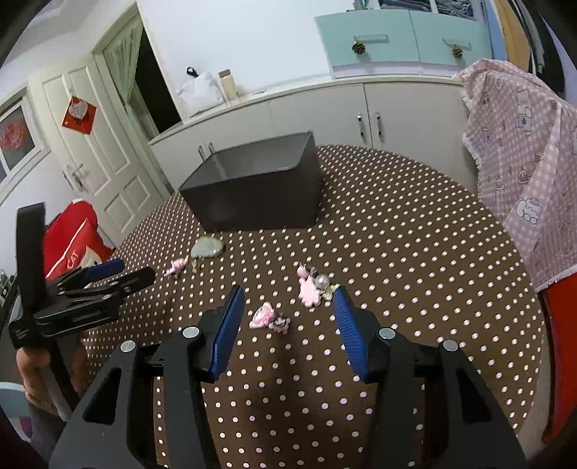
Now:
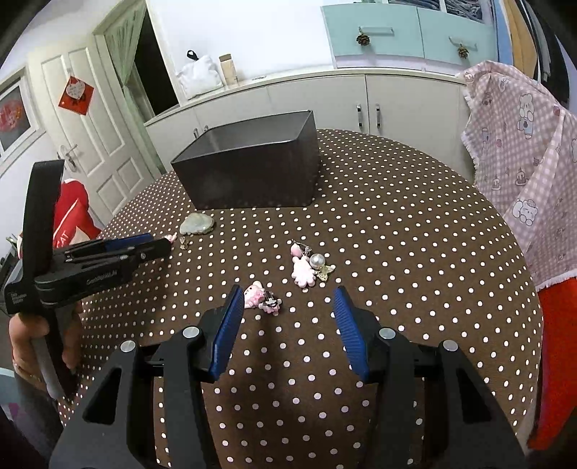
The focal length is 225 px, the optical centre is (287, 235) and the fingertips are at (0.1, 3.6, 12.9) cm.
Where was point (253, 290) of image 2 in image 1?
[263, 311]
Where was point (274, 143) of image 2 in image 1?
[277, 171]
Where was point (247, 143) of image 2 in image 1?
[252, 170]
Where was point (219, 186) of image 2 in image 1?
[226, 210]
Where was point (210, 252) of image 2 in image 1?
[221, 275]
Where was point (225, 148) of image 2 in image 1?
[232, 175]
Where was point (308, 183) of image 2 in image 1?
[312, 205]
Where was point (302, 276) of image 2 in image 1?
[309, 296]
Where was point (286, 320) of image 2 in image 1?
[294, 338]
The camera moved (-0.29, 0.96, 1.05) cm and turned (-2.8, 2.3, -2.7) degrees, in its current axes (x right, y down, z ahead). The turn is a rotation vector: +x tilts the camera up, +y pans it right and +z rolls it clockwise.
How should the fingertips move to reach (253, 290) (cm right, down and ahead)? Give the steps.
In image 1: (263, 311)
Lens distortion: small
Corrected for the turn = (263, 311) rotated by (2.8, -2.3, 2.7) degrees = (251, 298)
Parallax in y = 298 - 290 = 8 px, too small to triangulate
Estimated depth ~ 15.2 cm
Right of the camera = (x - centre x) * depth / focal length = (253 - 287) * 15.2 / 225 = -2.3 cm
Down from the camera = (y - centre y) * depth / focal length = (290 - 235) * 15.2 / 225 = 3.7 cm
From the fingertips = (right, down, depth) - fingertips = (-2.3, 3.7, 15.2) - (0.1, 3.6, 12.9) = (-2.4, 0.1, 2.3) cm
Would the fingertips close on that exact spot? no
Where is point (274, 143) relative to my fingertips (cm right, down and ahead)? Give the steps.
In image 1: (277, 171)
Lens distortion: too large to triangulate
Estimated depth ~ 16.9 cm
Right of the camera ~ -1.0 cm
Down from the camera ~ -7.4 cm
From the fingertips = (right, down, depth) - fingertips = (-1.0, -7.4, 16.9) - (0.1, 3.6, 12.9) = (-1.1, -11.0, 4.0) cm
Would the fingertips close on that exact spot? no
